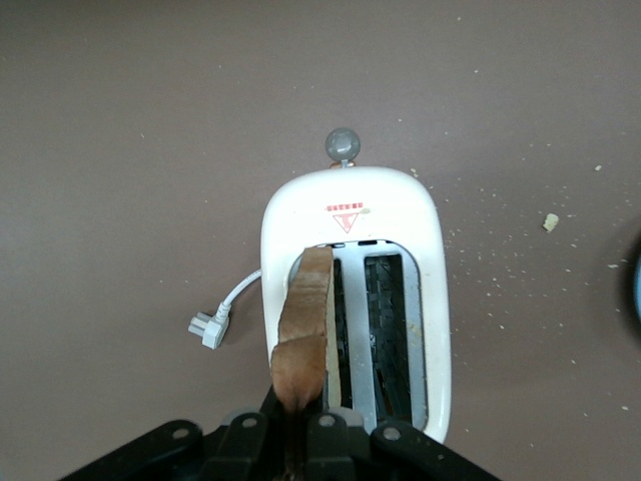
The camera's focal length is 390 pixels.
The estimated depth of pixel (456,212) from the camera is 0.42 m.
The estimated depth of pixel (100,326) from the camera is 0.44 m.
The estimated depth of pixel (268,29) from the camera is 0.41 m.
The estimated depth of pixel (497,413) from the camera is 0.43 m.
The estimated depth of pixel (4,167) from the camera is 0.42 m.
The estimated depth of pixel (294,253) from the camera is 0.26 m.
